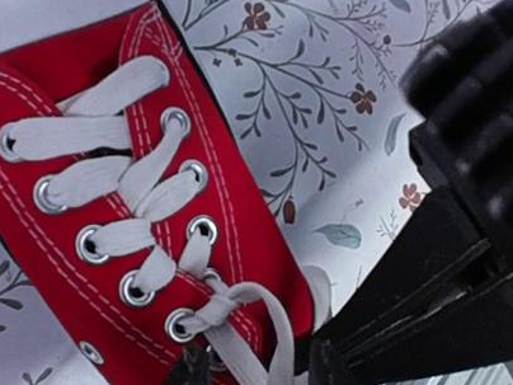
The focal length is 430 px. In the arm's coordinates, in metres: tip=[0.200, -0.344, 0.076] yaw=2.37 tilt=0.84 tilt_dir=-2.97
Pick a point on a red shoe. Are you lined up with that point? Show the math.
Red shoe: at (92, 148)
Spot straight below the gripper: (231, 349)
Gap right in the image ≈ -0.035 m
Gap up in the image ≈ 0.052 m
Image right, in the arm's axes = (cos(yaw), sin(yaw)) = (cos(2.37), sin(2.37)) = (-0.717, 0.697)
Image up, in the arm's axes = (-sin(yaw), cos(yaw)) = (-0.697, -0.717)
Move = gap right * image right + gap up * image up = -0.035 * (-0.717, 0.697) + 0.052 * (-0.697, -0.717) = (-0.011, -0.062) m
New position = tip + move = (0.200, -0.344) + (-0.011, -0.062) = (0.189, -0.406) m
Length of the move = sqrt((-0.011)^2 + (-0.062)^2) = 0.063 m
Lined up (within 0.02 m)? 0.063 >= 0.02, so no
